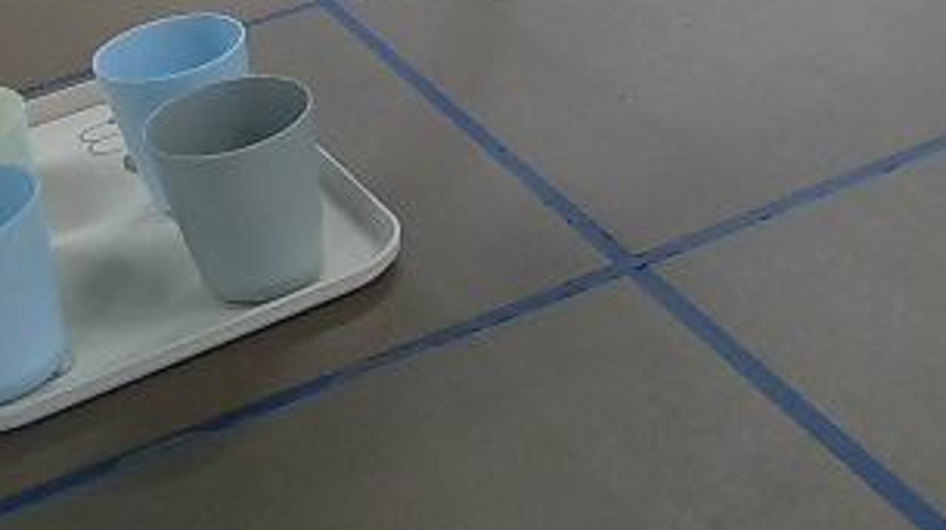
Judging from the image, the cup at (237, 150) is about 10.3 cm long.
The estimated width of the cup at (237, 150) is 6.8 cm.
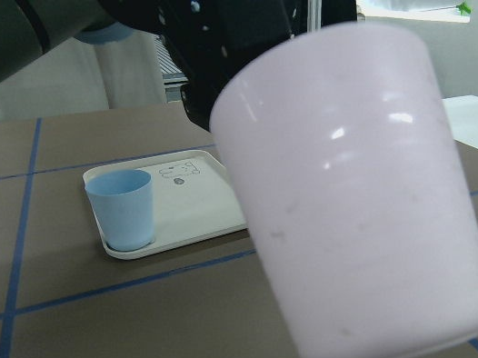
Judging from the image, the light-blue cup is about 9.8 cm long.
The estimated width of the light-blue cup is 6.4 cm.
